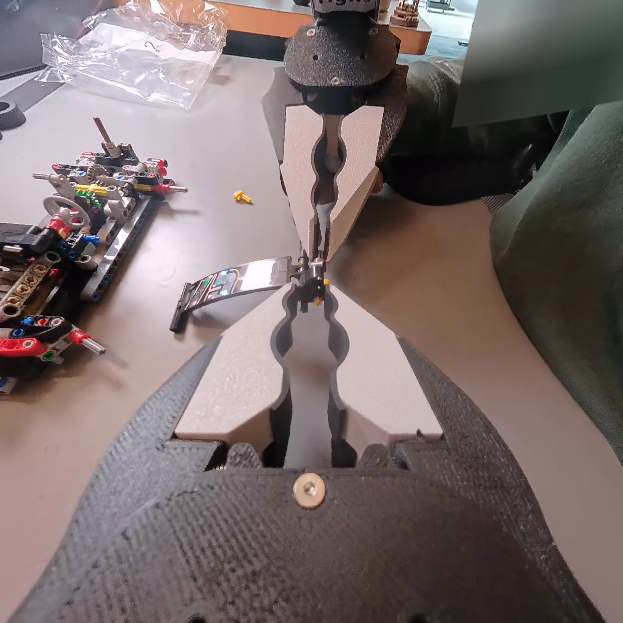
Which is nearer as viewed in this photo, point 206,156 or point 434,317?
point 434,317

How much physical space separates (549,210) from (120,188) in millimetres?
358

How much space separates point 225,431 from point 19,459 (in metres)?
0.157

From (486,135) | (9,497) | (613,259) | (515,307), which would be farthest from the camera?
(486,135)

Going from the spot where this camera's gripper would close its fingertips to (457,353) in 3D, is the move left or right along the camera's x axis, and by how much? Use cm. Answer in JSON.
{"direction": "right", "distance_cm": 10.8}

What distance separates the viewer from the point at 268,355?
8.7 centimetres

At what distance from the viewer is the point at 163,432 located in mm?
64

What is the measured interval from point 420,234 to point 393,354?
0.217m

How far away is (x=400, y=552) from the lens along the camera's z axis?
43 mm

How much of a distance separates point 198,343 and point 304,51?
206mm

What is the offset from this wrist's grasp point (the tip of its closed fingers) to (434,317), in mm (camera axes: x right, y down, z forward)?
(100, 19, 58)

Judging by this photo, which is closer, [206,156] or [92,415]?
[92,415]

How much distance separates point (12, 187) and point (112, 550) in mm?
362

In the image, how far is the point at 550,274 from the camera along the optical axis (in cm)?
20.5

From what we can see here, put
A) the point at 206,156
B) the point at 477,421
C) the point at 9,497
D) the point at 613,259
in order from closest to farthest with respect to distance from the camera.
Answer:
the point at 477,421, the point at 9,497, the point at 613,259, the point at 206,156

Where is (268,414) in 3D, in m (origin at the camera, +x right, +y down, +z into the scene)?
(-0.011, 0.027, 0.069)

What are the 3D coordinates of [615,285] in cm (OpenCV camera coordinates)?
(19.9, -1.7, 17.1)

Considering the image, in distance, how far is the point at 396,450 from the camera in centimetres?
6.2

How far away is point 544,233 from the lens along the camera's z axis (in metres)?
0.213

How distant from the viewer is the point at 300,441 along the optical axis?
0.154 metres

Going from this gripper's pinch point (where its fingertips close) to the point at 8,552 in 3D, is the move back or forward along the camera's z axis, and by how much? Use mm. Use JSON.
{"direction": "back", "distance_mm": 35}

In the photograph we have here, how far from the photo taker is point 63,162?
0.277 m

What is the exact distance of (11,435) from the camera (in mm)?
142

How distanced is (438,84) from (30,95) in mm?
510

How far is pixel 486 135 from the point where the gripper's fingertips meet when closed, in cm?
27.4

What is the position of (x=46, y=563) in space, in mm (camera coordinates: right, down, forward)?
(-119, 113, 117)

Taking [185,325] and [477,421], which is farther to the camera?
[185,325]
